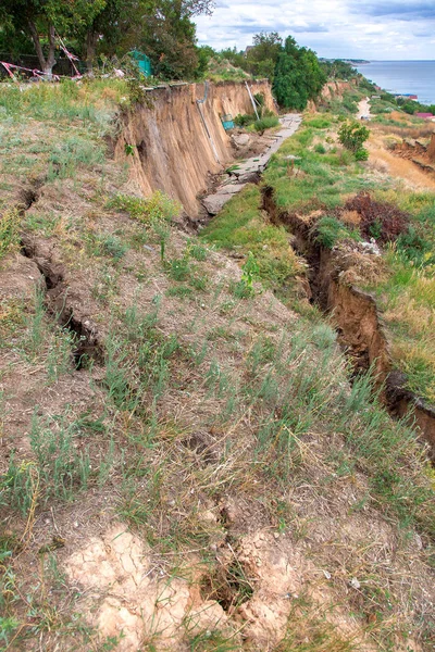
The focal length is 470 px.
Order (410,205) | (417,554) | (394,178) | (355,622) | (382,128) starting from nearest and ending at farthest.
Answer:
(355,622) < (417,554) < (410,205) < (394,178) < (382,128)

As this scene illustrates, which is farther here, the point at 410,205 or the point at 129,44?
the point at 129,44

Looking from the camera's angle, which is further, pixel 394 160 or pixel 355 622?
pixel 394 160

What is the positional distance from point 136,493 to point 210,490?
51 cm

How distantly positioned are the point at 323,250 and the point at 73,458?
28.4 ft

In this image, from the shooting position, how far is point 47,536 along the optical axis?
2453 mm

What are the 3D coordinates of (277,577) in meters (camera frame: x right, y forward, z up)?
(0.36, 2.81, -1.51)

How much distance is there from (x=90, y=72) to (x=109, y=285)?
13.8m

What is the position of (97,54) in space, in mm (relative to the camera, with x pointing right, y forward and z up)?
(-4915, 19109, 11098)

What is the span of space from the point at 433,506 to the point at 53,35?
1627cm

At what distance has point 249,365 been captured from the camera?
426cm

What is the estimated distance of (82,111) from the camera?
28.9 feet

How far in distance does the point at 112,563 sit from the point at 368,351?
630 cm

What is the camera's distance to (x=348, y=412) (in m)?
4.14

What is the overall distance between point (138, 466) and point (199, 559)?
0.65 metres

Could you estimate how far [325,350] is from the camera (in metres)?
4.88

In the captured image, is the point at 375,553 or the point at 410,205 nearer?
the point at 375,553

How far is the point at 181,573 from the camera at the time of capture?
2.55 m

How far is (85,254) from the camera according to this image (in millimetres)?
4875

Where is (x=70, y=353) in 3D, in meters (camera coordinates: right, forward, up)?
(-1.16, 3.67, -0.22)

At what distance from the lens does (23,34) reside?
15883 millimetres

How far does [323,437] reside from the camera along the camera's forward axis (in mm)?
3859

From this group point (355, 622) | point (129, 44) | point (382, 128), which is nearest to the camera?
point (355, 622)
